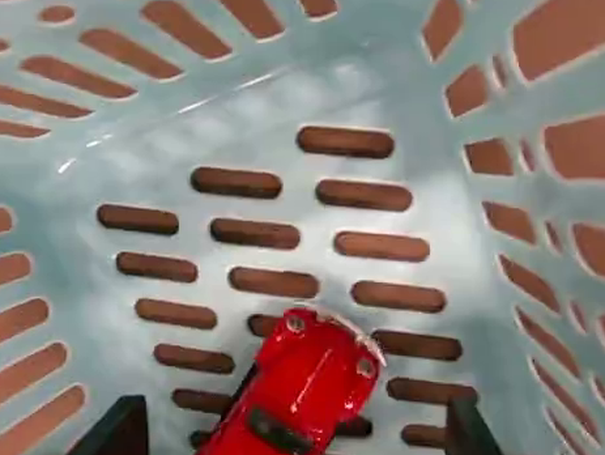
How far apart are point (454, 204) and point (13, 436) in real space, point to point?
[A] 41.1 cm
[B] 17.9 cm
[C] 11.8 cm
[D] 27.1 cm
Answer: B
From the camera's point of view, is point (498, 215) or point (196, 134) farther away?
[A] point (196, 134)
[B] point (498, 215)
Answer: A
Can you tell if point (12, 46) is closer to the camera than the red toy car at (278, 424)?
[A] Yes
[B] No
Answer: A
